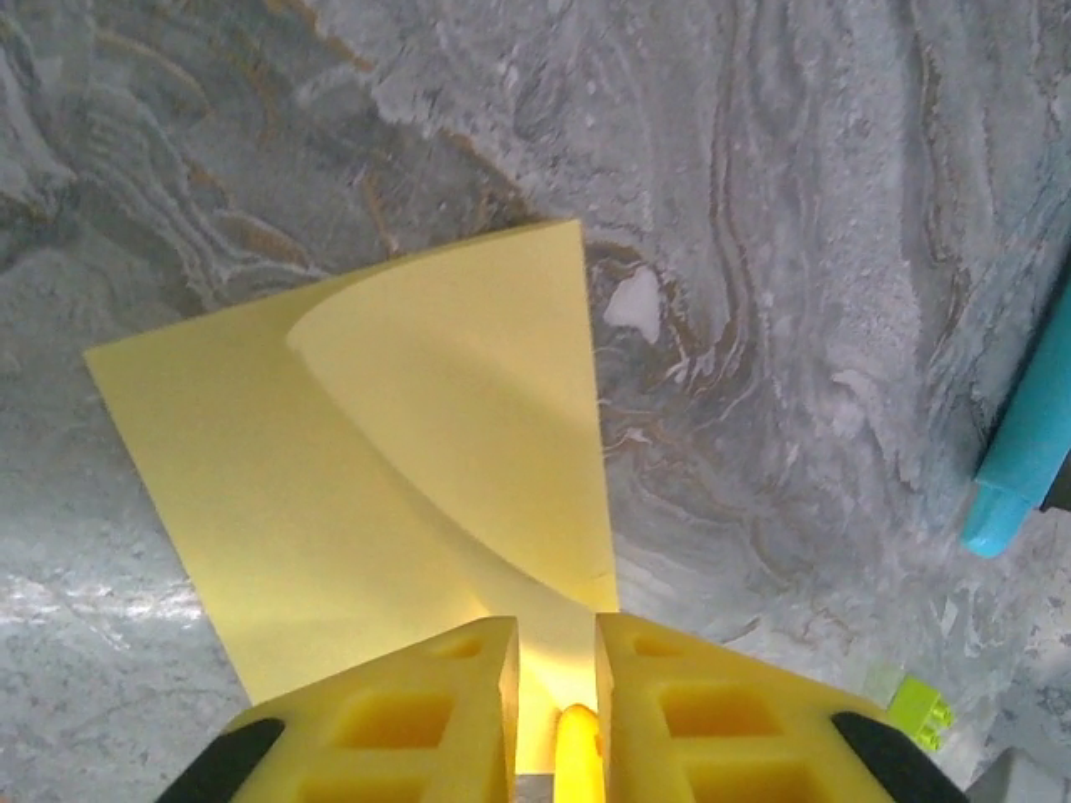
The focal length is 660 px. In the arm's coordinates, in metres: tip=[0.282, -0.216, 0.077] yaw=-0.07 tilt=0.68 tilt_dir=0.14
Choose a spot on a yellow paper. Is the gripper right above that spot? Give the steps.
Yellow paper: pixel (365, 450)
Spot straight below the gripper: (376, 501)
Error right in the picture ~ -0.001 m
Error up in the picture ~ 0.012 m
Picture right, in the arm's axes = (cos(yaw), sin(yaw)) = (cos(-0.07), sin(-0.07)) = (0.998, -0.070)
Picture up, in the arm's axes = (-sin(yaw), cos(yaw)) = (0.070, 0.998)
Move = error right * picture right + error up * picture up = -0.001 * (0.998, -0.070) + 0.012 * (0.070, 0.998) = (0.000, 0.012) m
Goal = tip + move = (0.282, -0.216) + (0.000, 0.012) = (0.282, -0.204) m
Length of the move = sqrt(0.000**2 + 0.012**2) = 0.012 m
Lined up (within 0.02 m)? 0.012 < 0.02, so yes
